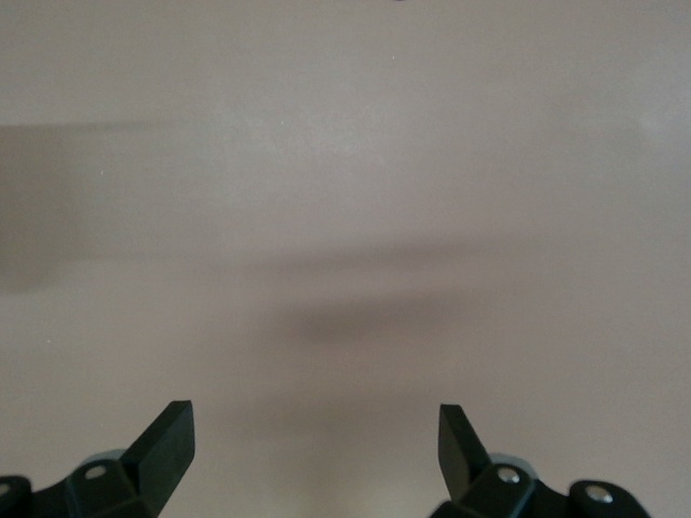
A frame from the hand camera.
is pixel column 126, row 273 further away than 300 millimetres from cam yes
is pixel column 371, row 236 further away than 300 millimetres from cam yes
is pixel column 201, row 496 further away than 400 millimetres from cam yes
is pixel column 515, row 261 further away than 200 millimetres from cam yes
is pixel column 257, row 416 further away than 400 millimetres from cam yes
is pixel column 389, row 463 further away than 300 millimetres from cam yes
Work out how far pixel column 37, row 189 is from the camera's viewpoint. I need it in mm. 537 millimetres
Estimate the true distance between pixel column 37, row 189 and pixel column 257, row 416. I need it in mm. 422 millimetres
